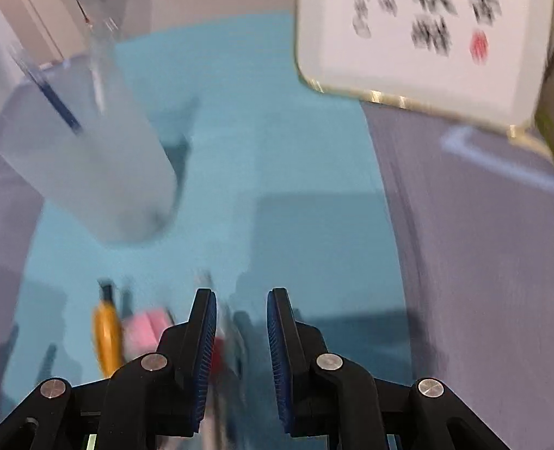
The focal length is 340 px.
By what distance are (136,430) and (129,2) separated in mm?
633

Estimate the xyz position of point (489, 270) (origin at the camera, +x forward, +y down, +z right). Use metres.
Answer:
(0.164, 0.027, 0.123)

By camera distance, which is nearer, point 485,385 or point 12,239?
point 485,385

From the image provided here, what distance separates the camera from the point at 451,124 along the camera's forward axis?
21.4 centimetres

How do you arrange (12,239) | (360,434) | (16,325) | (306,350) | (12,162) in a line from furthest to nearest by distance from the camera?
(12,239), (16,325), (12,162), (306,350), (360,434)

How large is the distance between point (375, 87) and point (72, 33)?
0.608 m

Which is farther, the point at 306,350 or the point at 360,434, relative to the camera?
the point at 306,350

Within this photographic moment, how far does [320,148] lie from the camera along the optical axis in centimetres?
21.6

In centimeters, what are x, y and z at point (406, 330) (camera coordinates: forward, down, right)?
(15.7, 5.3, 6.7)

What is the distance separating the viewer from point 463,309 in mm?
157

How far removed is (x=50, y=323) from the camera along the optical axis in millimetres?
174

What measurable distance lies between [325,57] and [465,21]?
0.108 m

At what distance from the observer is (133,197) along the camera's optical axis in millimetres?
164

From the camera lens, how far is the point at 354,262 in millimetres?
177

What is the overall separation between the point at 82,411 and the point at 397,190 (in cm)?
19.1

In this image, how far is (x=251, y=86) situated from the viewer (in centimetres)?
25.3

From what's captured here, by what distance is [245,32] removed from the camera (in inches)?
11.76

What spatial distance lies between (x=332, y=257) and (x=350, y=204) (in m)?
0.035

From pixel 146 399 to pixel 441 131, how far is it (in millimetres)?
233

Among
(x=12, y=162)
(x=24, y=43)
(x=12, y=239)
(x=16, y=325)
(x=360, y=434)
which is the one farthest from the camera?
(x=24, y=43)

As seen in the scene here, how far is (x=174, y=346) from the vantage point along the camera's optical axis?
0.281 ft

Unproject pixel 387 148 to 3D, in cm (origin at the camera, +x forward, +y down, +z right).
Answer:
(21.0, -5.0, 7.4)

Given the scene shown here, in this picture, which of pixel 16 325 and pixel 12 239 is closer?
pixel 16 325
